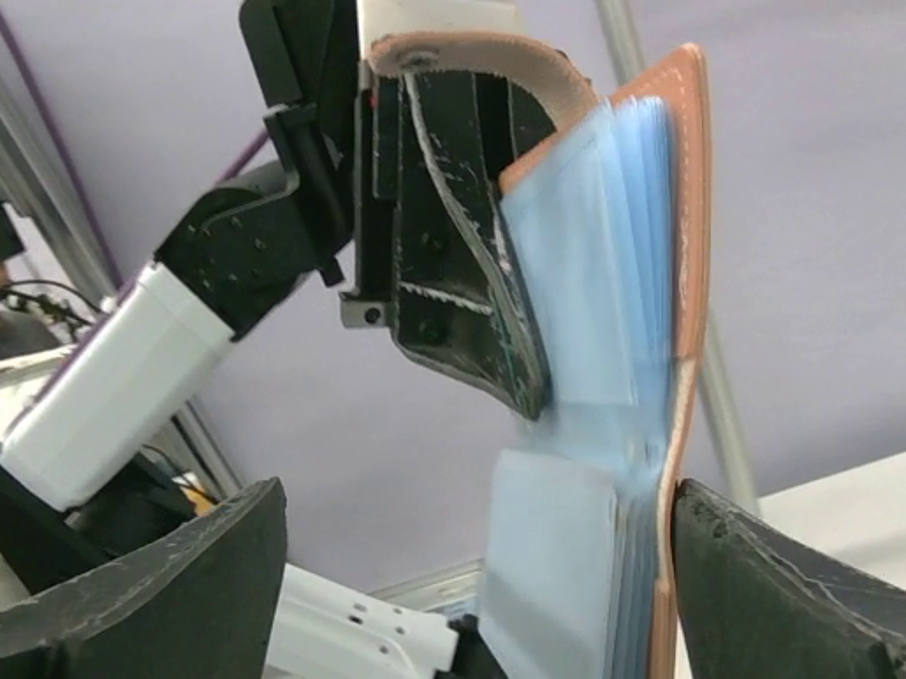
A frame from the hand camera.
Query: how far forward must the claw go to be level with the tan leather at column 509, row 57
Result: The tan leather at column 509, row 57 is 9.4 cm ahead.
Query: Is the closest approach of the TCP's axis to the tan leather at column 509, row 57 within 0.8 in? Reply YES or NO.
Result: NO
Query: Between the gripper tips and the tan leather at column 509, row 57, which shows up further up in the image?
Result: The tan leather at column 509, row 57 is further up in the image.
